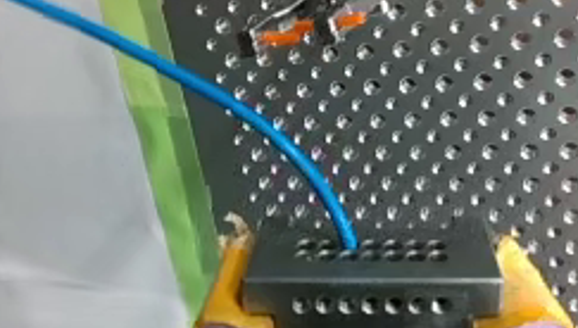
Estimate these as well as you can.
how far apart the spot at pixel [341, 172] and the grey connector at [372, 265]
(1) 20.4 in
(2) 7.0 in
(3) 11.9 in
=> 3
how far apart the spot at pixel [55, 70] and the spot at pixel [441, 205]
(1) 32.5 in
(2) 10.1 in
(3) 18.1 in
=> 2
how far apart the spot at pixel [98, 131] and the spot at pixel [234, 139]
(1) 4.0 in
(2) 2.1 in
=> 1
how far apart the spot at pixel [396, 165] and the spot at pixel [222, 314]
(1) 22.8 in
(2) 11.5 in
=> 2
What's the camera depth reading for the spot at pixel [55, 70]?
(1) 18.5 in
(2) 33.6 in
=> 1
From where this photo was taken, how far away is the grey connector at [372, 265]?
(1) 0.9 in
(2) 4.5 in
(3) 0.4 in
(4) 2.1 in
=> 2
